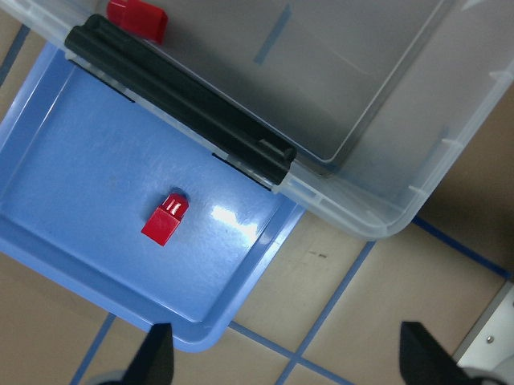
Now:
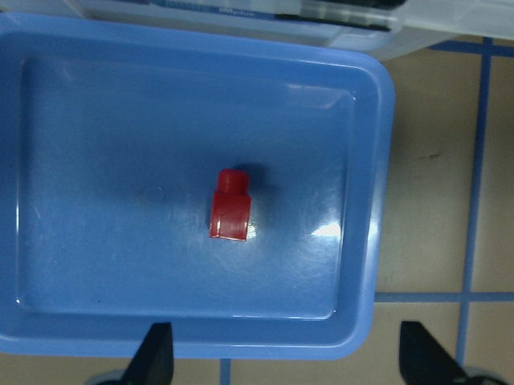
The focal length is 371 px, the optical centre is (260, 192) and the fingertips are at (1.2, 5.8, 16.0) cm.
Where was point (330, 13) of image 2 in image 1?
[241, 167]
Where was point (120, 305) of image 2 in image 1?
[62, 242]
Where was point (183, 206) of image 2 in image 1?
[137, 201]
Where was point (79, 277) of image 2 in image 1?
[45, 210]
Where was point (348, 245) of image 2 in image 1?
[233, 282]
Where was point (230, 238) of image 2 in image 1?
[153, 240]
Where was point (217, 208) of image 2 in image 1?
[155, 217]
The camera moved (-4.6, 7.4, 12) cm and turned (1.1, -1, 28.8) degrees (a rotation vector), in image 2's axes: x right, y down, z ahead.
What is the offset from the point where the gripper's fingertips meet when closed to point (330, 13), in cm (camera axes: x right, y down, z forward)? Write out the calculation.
In image 1: (241, 167)
Lens distortion: small
Without the rotation = (241, 167) rotated by (-1.1, 1, -28.8) degrees = (239, 184)
Parallax in y = 184 - 13 = 171 px
Pixels from centre = 184 - 192 = -8 px
Depth = (focal length * move down - pixels from centre * move ahead) / parallax = (371 * 7.4 - (-8) * 12) / 171 = (2745.4 - (-96)) / 171 = 2841.4 / 171 = 16.6 cm
Right of the camera = (x - centre x) * depth / focal length = (330 - 260) * 16.6 / 371 = 3.1 cm
Down from the camera = (y - centre y) * depth / focal length = (13 - 192) * 16.6 / 371 = -8.0 cm
From the fingertips = (right, down, depth) - fingertips = (3.1, -8.0, 16.6) - (1.2, 5.8, 16.0) = (1.9, -13.8, 0.6) cm
Between the fingers? no
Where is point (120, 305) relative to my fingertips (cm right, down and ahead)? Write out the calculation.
In image 1: (62, 242)
Lens distortion: small
Without the rotation = (62, 242) rotated by (-1.1, 1, -28.8) degrees = (119, 336)
Parallax in y = 336 - 305 = 31 px
Pixels from centre = 336 - 192 = 144 px
Depth = (focal length * move down - pixels from centre * move ahead) / parallax = (371 * 7.4 - 144 * 12) / 31 = (2745.4 - 1728) / 31 = 1017.4 / 31 = 32.8 cm
Right of the camera = (x - centre x) * depth / focal length = (120 - 260) * 32.8 / 371 = -12.4 cm
Down from the camera = (y - centre y) * depth / focal length = (305 - 192) * 32.8 / 371 = 10.0 cm
From the fingertips = (right, down, depth) - fingertips = (-12.4, 10.0, 32.8) - (1.2, 5.8, 16.0) = (-13.6, 4.2, 16.8) cm
Between the fingers? no
